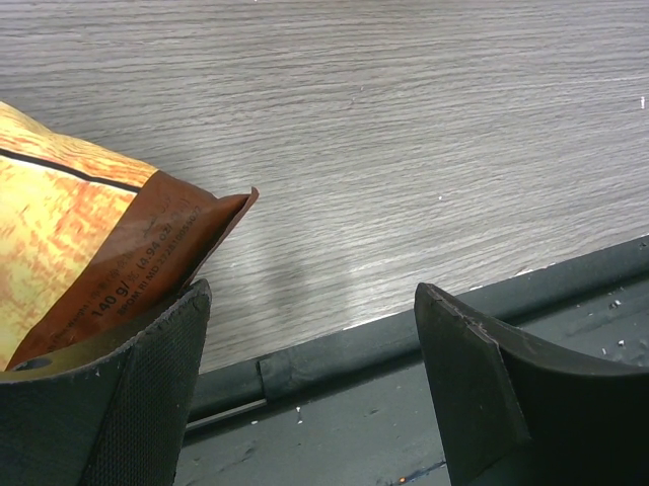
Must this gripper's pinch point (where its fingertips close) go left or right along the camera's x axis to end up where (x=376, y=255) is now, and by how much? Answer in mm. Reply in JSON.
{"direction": "right", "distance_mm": 31}

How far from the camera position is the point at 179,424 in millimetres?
113

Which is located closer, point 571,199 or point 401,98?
point 401,98

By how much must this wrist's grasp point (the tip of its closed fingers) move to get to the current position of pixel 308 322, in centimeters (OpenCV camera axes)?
(-0.5, 2.1, 5.3)

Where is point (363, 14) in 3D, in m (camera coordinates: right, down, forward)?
(0.021, -0.126, 0.216)

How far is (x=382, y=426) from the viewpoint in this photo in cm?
21.4

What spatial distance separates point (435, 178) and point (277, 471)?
17.6cm

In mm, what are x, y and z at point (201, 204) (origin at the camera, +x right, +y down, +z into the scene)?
(-41, -14, 132)

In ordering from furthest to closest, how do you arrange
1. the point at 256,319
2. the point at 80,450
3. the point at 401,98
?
the point at 401,98, the point at 256,319, the point at 80,450

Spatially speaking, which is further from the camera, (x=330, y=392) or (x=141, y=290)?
(x=330, y=392)

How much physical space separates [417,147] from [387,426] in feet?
0.511

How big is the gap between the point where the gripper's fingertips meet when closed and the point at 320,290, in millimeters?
55

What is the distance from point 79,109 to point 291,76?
98 mm

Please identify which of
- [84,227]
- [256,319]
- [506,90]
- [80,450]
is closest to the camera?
[80,450]

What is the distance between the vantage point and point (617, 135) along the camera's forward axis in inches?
11.02

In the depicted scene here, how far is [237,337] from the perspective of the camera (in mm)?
190

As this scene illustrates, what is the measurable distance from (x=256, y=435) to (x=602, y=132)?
11.69 inches

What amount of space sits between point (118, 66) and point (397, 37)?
14.5cm

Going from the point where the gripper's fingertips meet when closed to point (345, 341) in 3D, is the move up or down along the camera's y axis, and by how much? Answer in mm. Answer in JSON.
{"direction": "down", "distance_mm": 34}

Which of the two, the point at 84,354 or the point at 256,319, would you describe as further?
the point at 256,319

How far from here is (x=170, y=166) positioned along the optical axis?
0.181m

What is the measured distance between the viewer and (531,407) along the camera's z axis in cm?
7.0

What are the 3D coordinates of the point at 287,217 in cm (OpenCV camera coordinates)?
(-1.9, -1.4, 19.9)

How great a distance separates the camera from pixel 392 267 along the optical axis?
8.61 inches

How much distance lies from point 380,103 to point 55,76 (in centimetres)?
15.4

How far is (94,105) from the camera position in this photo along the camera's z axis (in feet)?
0.563

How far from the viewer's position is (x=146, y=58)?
0.179 m
